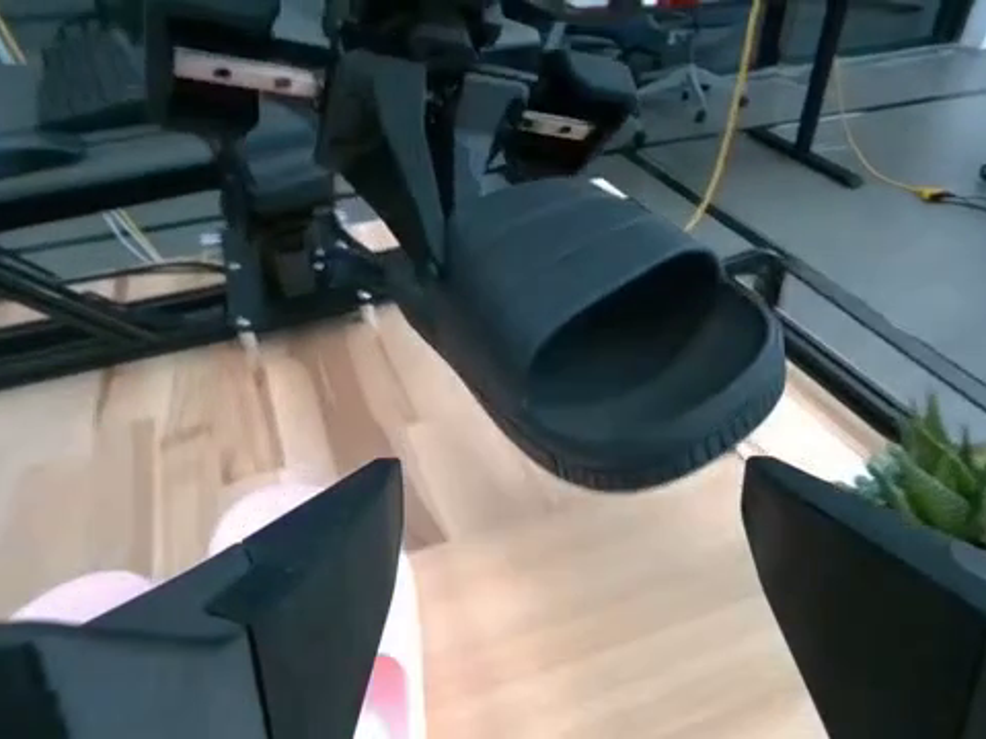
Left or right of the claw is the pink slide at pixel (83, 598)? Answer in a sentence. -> In the photo, the pink slide at pixel (83, 598) is found to the left of the gripper.
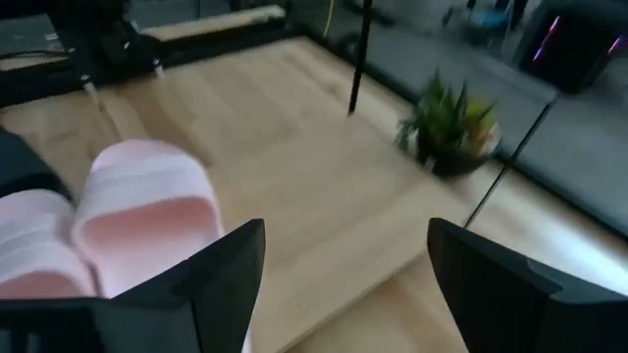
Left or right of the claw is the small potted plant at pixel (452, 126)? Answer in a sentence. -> In the photo, the small potted plant at pixel (452, 126) is found to the right of the gripper.
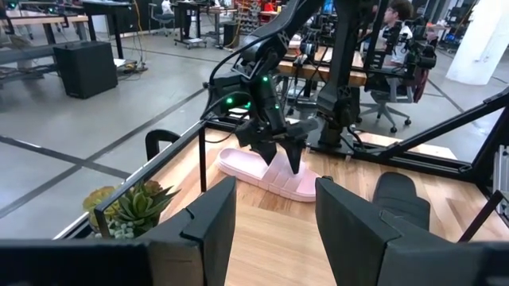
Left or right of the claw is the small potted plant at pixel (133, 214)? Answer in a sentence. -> In the photo, the small potted plant at pixel (133, 214) is found to the left of the gripper.
